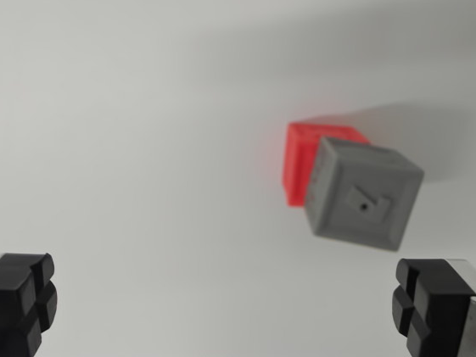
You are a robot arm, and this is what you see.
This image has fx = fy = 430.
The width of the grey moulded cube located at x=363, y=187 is 3 inches.
